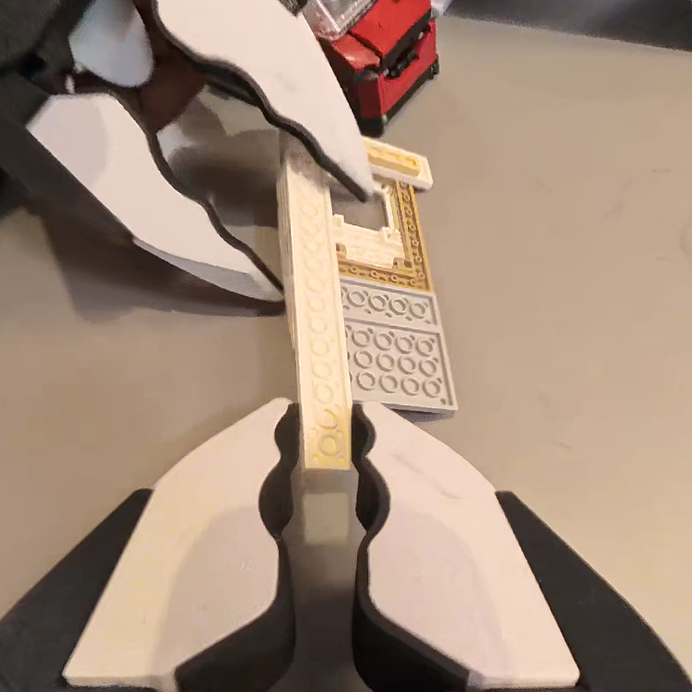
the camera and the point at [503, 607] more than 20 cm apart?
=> no
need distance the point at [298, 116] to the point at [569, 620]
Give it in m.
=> around 0.164 m
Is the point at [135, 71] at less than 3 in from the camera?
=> no
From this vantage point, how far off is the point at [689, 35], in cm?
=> around 24.6 cm
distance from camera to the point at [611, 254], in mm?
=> around 197 mm
